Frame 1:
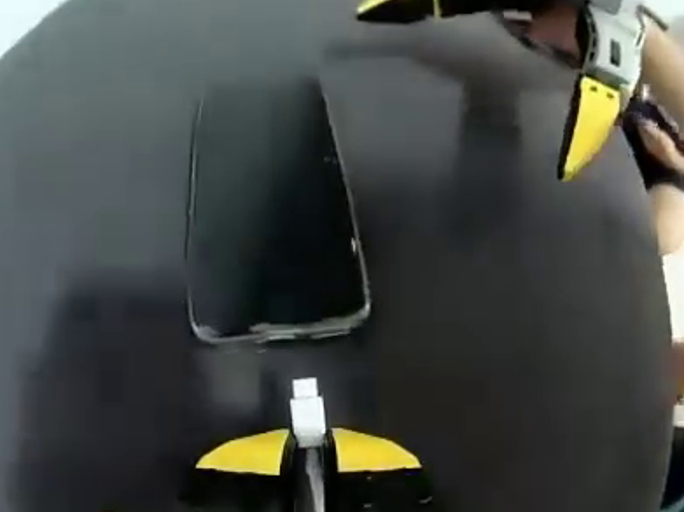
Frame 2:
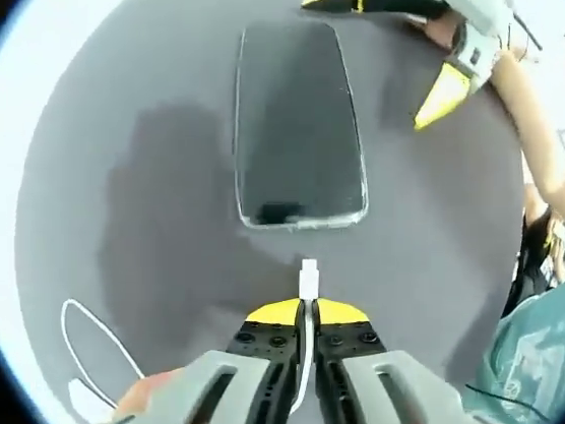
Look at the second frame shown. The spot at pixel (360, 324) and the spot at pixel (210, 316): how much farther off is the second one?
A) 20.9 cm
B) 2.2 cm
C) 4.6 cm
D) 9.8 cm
C
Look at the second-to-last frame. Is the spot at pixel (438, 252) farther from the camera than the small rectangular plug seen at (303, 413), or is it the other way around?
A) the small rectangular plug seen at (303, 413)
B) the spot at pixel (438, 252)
B
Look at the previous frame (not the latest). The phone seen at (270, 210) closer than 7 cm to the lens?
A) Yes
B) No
B
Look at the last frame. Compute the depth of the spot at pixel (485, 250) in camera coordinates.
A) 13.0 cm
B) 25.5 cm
A
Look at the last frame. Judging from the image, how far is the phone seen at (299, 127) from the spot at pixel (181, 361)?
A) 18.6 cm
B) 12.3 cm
A
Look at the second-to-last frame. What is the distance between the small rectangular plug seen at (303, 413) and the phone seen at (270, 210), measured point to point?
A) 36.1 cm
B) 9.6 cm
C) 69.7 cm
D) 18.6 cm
B
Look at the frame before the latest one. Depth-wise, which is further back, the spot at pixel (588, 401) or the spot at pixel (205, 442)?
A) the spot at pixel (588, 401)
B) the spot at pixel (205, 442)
A
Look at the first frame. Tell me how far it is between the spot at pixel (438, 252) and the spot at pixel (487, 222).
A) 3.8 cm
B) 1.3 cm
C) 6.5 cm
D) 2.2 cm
A
